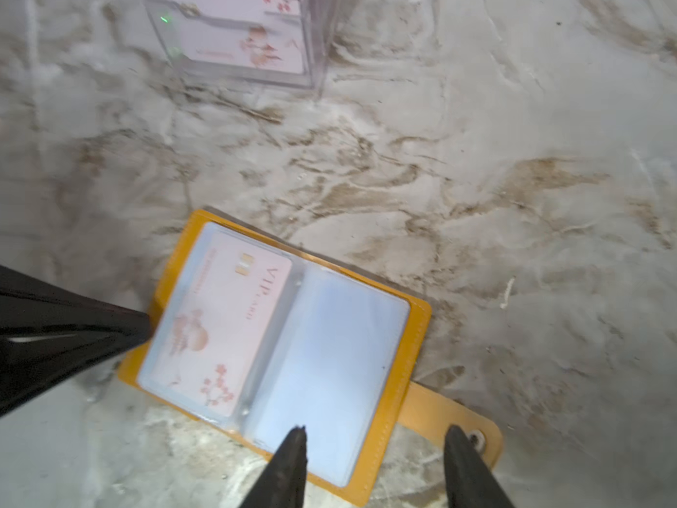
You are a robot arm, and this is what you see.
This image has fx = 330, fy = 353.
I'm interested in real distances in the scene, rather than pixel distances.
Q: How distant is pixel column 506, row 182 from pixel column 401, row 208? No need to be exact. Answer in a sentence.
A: They're about 0.07 meters apart.
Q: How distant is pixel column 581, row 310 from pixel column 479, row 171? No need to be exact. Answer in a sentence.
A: They're about 0.10 meters apart.
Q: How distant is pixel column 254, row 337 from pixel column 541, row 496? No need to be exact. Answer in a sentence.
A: They're about 0.17 meters apart.
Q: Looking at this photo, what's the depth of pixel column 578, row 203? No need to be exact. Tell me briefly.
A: Somewhere near 0.18 meters.
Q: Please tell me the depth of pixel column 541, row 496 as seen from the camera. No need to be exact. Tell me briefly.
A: 0.15 meters.
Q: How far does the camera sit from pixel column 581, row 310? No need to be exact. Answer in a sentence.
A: It's about 0.17 meters away.
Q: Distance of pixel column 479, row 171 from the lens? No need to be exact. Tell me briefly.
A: Somewhere near 0.20 meters.
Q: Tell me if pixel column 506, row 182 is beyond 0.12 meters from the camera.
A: Yes
